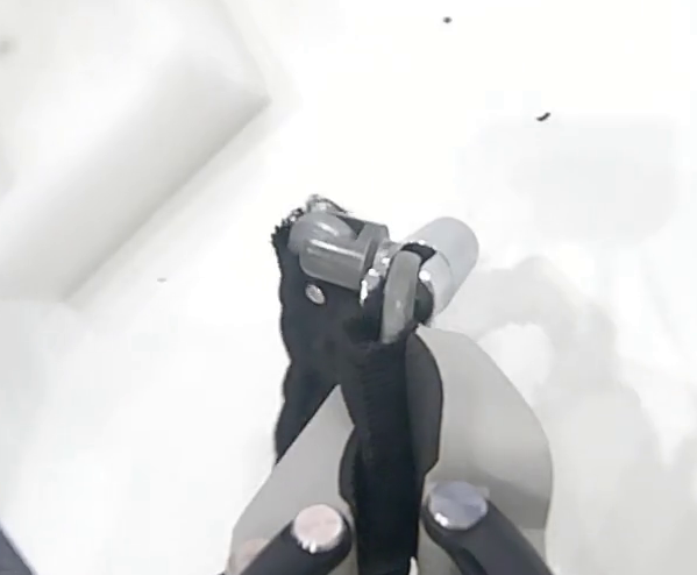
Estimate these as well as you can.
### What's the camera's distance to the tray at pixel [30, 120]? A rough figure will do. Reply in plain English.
The estimated depth of the tray at pixel [30, 120] from the camera is 29cm.

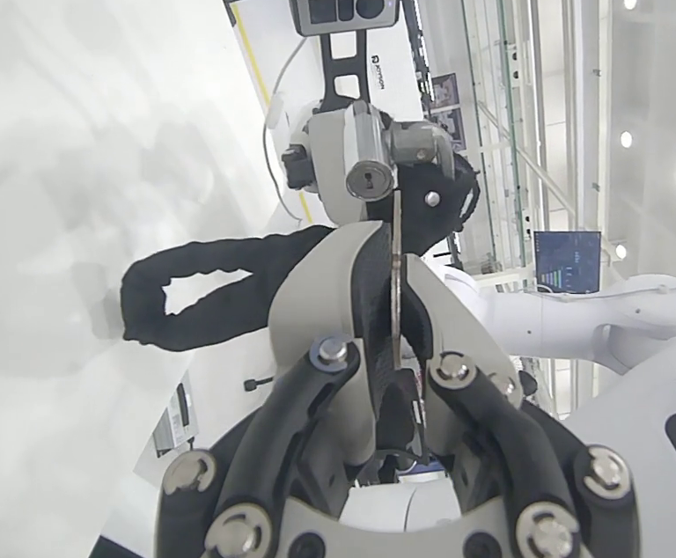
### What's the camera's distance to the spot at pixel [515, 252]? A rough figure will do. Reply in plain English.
The estimated depth of the spot at pixel [515, 252] from the camera is 531cm.

